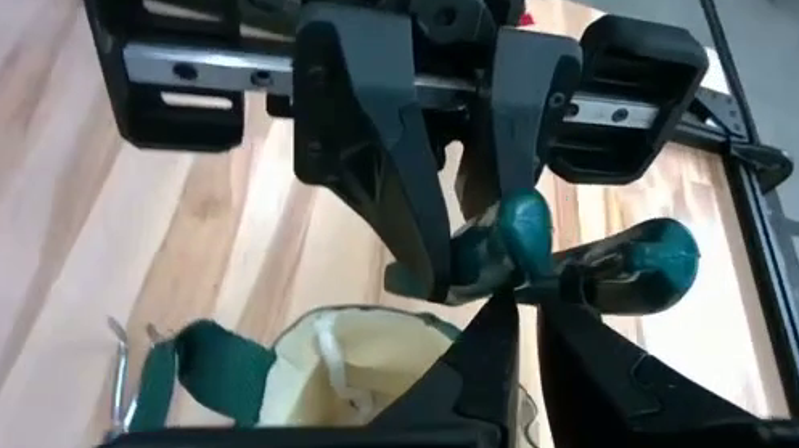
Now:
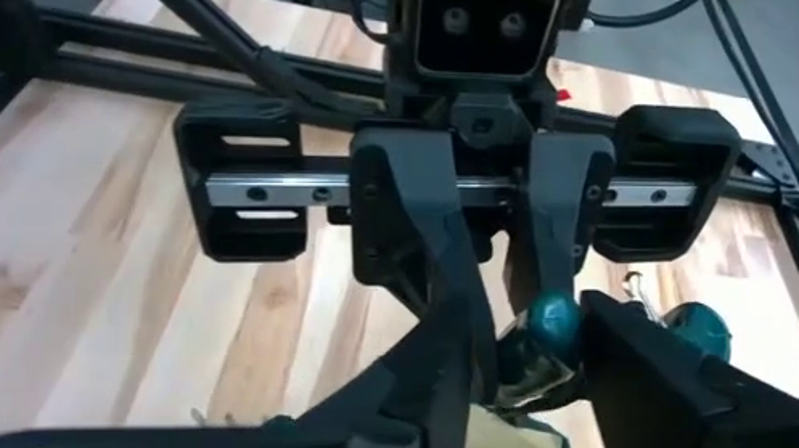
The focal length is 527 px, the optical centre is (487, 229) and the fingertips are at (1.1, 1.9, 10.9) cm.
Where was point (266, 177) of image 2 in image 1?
[196, 52]
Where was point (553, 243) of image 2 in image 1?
[515, 146]
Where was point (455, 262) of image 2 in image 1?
[409, 154]
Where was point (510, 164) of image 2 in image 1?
[471, 66]
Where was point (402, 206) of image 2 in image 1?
[353, 92]
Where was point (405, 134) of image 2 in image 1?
[361, 13]
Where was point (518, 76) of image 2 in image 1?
out of view
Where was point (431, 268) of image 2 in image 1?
[382, 160]
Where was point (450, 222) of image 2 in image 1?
[406, 114]
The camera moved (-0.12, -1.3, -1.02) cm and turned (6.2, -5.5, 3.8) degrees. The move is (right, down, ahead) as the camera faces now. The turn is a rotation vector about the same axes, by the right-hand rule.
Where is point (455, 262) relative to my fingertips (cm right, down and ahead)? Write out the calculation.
In image 1: (409, 154)
Lens distortion: small
With the camera's turn undone = (409, 154) rotated by (-6.2, 5.5, -3.8) degrees = (458, 216)
Shift in y = 216 − 262 = -46 px
Pixels from centre = 216 − 229 = -13 px
Depth = (focal length × move down − pixels from centre × move ahead) ÷ shift = (527 × (-1.3) − (-13) × (-1.02)) ÷ (-46) = (-685.1 − 13.26) ÷ (-46) = -698.36 ÷ (-46) = 15.2 cm
Right of the camera = (x − centre x) × depth ÷ focal length = (455 − 487) × 15.2 ÷ 527 = -0.9 cm
Down from the camera = (y − centre y) × depth ÷ focal length = (262 − 229) × 15.2 ÷ 527 = 1.0 cm
Offset = (right, down, depth) − fingertips = (-0.9, 1.0, 15.2) − (1.1, 1.9, 10.9) = (-2.0, -0.9, 4.3) cm
Between the fingers? no
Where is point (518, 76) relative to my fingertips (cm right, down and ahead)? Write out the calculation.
In image 1: out of view, so can't triangulate
Depth ≈ 18.5 cm
Right of the camera = (x − centre x) × depth ÷ focal length = (518 − 487) × 18.5 ÷ 527 = 1.1 cm
Down from the camera = (y − centre y) × depth ÷ focal length = (76 − 229) × 18.5 ÷ 527 = -5.4 cm
Offset = (right, down, depth) − fingertips = (1.1, -5.4, 18.5) − (1.1, 1.9, 10.9) = (0.0, -7.3, 7.6) cm
Between the fingers? no
